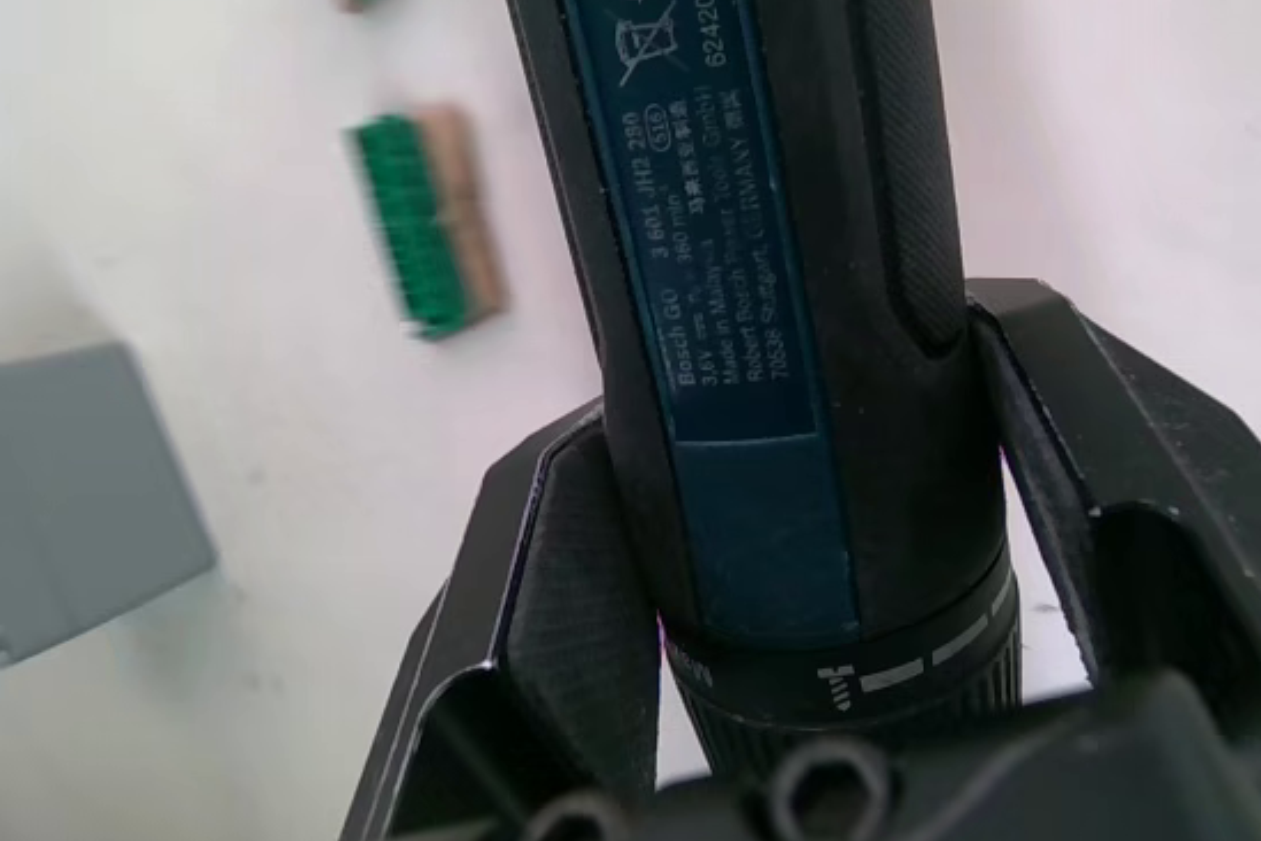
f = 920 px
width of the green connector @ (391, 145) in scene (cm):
1.1
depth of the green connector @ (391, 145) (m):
0.174
